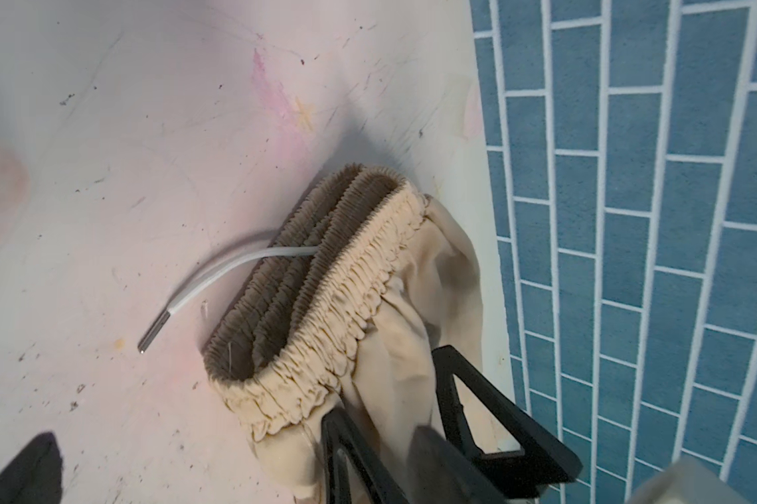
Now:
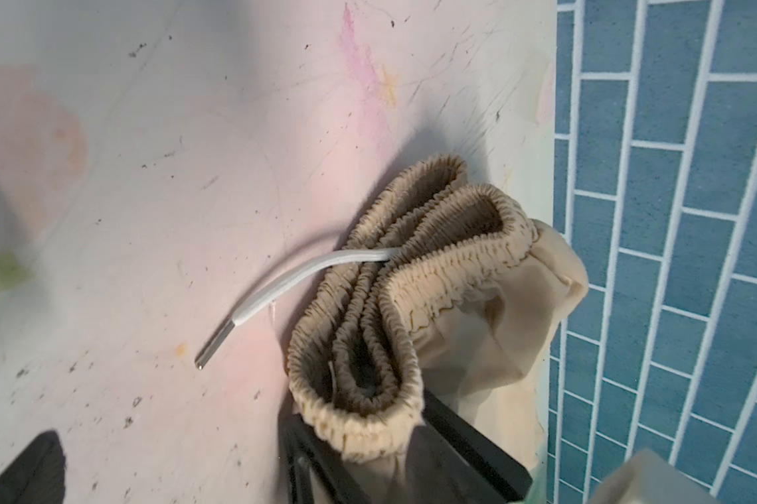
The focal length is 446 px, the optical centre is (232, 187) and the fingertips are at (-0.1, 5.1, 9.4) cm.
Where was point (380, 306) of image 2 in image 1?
[304, 299]
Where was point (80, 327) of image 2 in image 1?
[27, 324]
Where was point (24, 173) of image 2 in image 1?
out of view
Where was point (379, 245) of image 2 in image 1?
[302, 245]
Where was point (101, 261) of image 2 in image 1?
[43, 269]
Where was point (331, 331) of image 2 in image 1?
[257, 321]
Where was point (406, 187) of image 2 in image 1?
[323, 195]
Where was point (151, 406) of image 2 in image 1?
[94, 392]
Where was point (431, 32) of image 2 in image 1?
[342, 66]
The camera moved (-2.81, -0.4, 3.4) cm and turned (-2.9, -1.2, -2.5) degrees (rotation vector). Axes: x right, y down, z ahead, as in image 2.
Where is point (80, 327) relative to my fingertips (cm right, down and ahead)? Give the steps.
Match in image 1: (27, 324)
Lens distortion: small
With the camera's turn undone = (27, 324) rotated by (2.9, 1.2, 2.5) degrees = (36, 290)
Parallax in x = 36 - 80 = -44 px
Pixels from centre = 36 - 232 = -196 px
Depth = (focal length * move right - pixels from centre * move ahead) / parallax = (446 * (-2.81) - (-196) * 3.4) / (-44) = (-1253.26 - (-666.4)) / (-44) = -586.86 / (-44) = 13.3 cm
Right of the camera ~ -4.5 cm
Down from the camera ~ 3.9 cm
Offset = (right, down, depth) - fingertips = (-4.5, 3.9, 13.3) - (-0.1, 5.1, 9.4) = (-4.4, -1.2, 3.9) cm
Between the fingers? no
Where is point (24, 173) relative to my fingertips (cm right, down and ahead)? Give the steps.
Match in image 1: out of view, so can't triangulate
Depth ~ 11.4 cm
Right of the camera = (x - centre x) * depth / focal length = (24 - 232) * 11.4 / 446 = -5.3 cm
Down from the camera = (y - centre y) * depth / focal length = (173 - 187) * 11.4 / 446 = -0.4 cm
Offset = (right, down, depth) - fingertips = (-5.3, -0.4, 11.4) - (-0.1, 5.1, 9.4) = (-5.2, -5.5, 2.0) cm
Between the fingers? no
